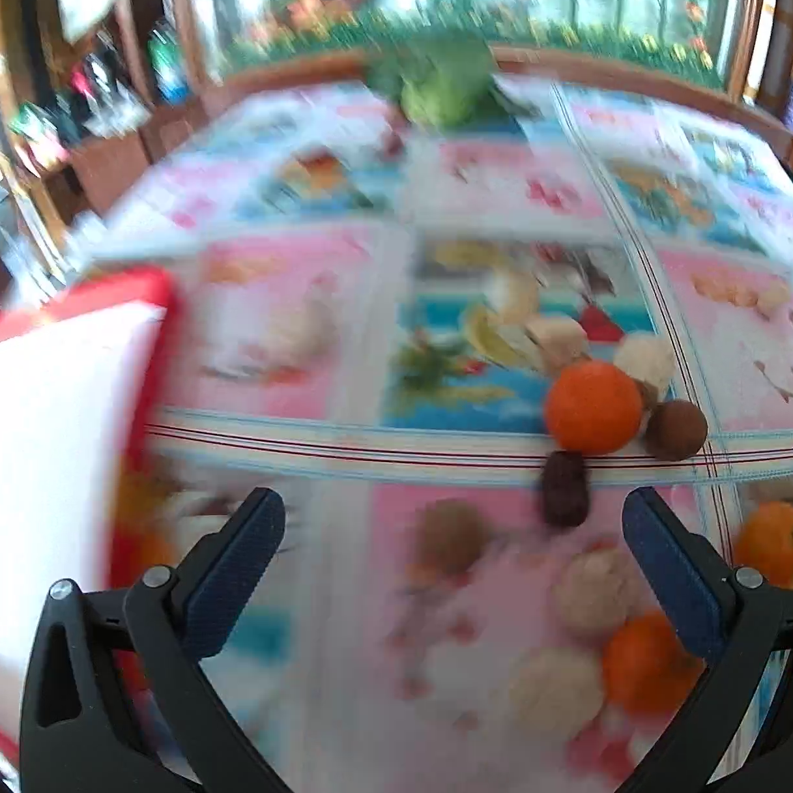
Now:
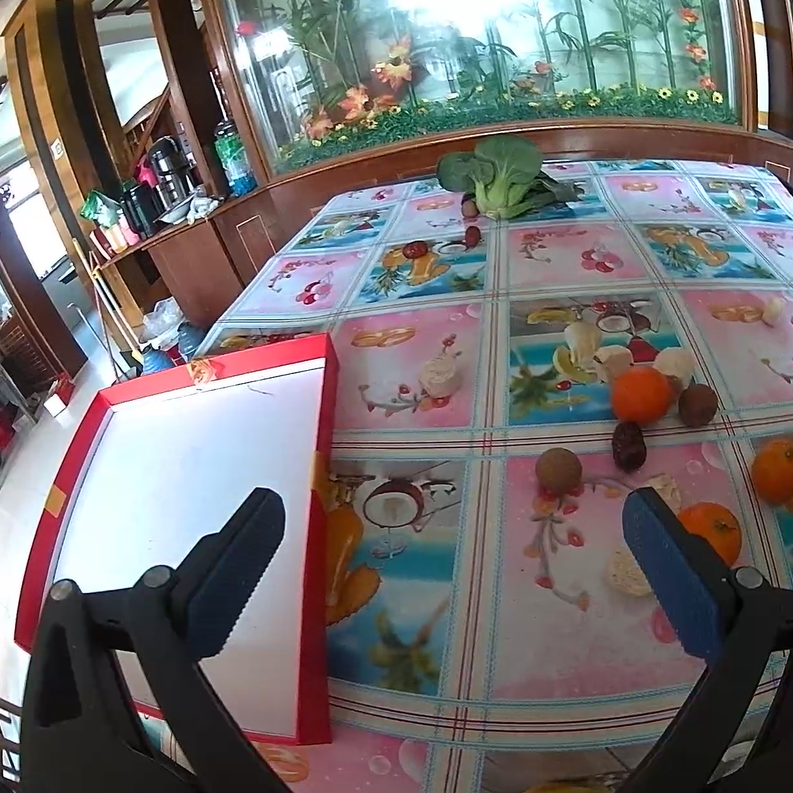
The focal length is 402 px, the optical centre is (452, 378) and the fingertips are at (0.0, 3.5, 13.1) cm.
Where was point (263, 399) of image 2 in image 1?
[97, 352]
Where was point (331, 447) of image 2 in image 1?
[152, 434]
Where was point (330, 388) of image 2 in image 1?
[164, 344]
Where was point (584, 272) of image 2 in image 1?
[528, 205]
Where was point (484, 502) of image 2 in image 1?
[333, 552]
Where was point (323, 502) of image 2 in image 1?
[125, 520]
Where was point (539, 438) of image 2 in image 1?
[428, 454]
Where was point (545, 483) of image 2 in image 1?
[429, 534]
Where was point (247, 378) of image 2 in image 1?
[79, 322]
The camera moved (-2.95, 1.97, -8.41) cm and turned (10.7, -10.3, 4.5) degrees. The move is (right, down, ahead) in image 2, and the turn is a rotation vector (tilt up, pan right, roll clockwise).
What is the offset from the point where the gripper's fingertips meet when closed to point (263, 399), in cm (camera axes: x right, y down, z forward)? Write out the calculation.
In image 1: (97, 352)
Lens distortion: too large to triangulate
Estimated depth ≈ 27.7 cm
Right of the camera ≈ -14.2 cm
Down from the camera ≈ 1.6 cm
Offset = (right, down, depth) − fingertips = (-14.2, 1.6, 27.7) − (0.0, 3.5, 13.1) = (-14.2, -1.9, 14.6) cm
Would closing now pinch that exact spot? no
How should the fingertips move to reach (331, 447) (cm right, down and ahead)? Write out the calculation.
In image 1: (152, 434)
Lens distortion: too large to triangulate
Estimated depth ≈ 24.3 cm
Right of the camera ≈ -7.6 cm
Down from the camera ≈ 4.4 cm
Offset = (right, down, depth) − fingertips = (-7.6, 4.4, 24.3) − (0.0, 3.5, 13.1) = (-7.6, 0.9, 11.2) cm
Would closing now pinch that exact spot? no
